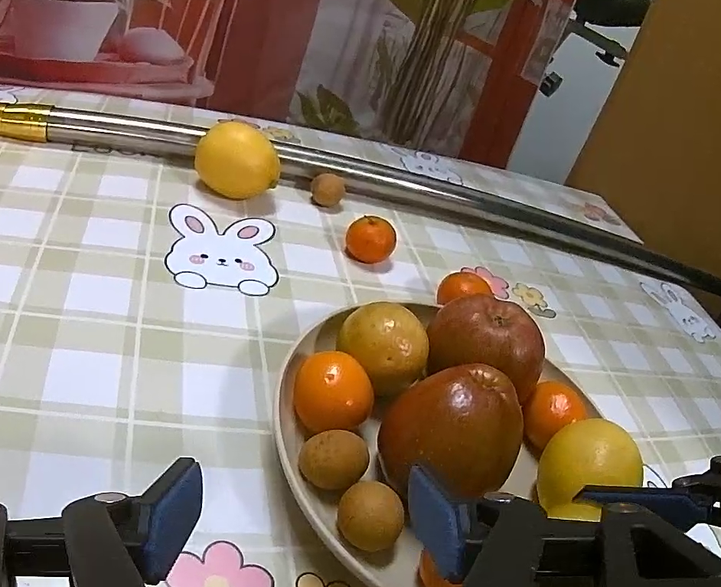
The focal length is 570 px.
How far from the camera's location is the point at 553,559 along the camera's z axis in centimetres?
8.9

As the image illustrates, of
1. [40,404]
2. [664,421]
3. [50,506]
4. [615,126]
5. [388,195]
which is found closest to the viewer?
[50,506]

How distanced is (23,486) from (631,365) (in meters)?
0.418

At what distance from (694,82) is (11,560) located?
0.830 m

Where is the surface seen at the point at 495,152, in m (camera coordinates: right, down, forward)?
(0.227, -0.235, 0.911)

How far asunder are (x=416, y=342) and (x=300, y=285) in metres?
0.107

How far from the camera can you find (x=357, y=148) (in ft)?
1.886

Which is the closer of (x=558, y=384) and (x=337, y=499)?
(x=337, y=499)

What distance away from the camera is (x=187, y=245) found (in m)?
0.344

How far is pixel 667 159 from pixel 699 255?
0.458 ft

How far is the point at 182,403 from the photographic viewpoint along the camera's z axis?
0.809ft

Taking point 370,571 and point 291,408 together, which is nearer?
point 370,571

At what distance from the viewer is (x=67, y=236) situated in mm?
311

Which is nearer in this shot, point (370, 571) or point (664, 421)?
point (370, 571)

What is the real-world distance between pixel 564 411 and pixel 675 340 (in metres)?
0.278

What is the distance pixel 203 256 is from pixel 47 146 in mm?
180

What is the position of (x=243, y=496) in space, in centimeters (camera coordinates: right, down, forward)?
(-4.7, 8.3, 22.0)

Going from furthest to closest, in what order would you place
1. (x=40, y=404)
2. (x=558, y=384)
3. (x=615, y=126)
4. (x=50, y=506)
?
(x=615, y=126), (x=558, y=384), (x=40, y=404), (x=50, y=506)

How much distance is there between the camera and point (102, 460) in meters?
0.207

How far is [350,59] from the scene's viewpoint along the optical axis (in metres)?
0.753

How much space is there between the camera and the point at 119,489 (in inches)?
7.88

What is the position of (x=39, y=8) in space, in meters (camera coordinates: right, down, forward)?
(-0.386, -0.365, 0.563)

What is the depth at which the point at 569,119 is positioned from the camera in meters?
1.171
